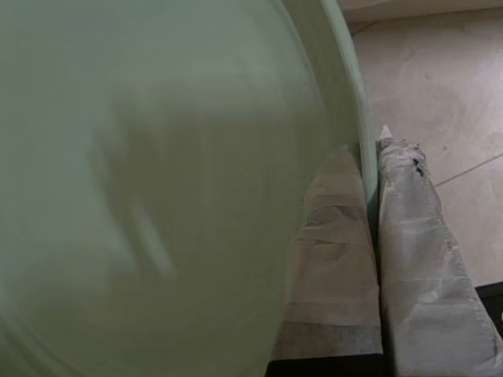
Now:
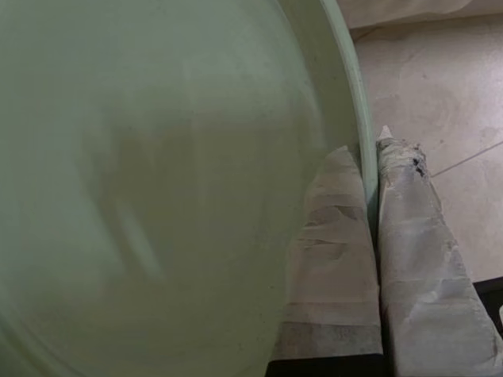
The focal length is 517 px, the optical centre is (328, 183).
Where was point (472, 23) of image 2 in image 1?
[480, 17]
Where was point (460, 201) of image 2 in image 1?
[465, 215]
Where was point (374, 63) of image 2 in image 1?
[373, 62]
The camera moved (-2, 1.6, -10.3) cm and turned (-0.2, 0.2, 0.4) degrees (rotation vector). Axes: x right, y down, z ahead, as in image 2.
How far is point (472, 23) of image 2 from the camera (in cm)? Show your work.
Match in image 1: (480, 17)
Lens distortion: small
With the camera's turn undone = (480, 17) rotated by (0.2, -0.2, -0.4) degrees = (477, 14)
Disparity in y = 14 - 23 = -9 px, too small to triangulate
Depth by eye ≈ 102.8 cm
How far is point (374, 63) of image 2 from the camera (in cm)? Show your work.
Match in image 1: (373, 62)
Lens distortion: small
With the camera's turn undone = (373, 62) rotated by (0.2, -0.2, -0.4) degrees = (370, 60)
Disparity in x = 370 - 374 = -4 px, too small to triangulate
Depth by eye ≈ 107.3 cm
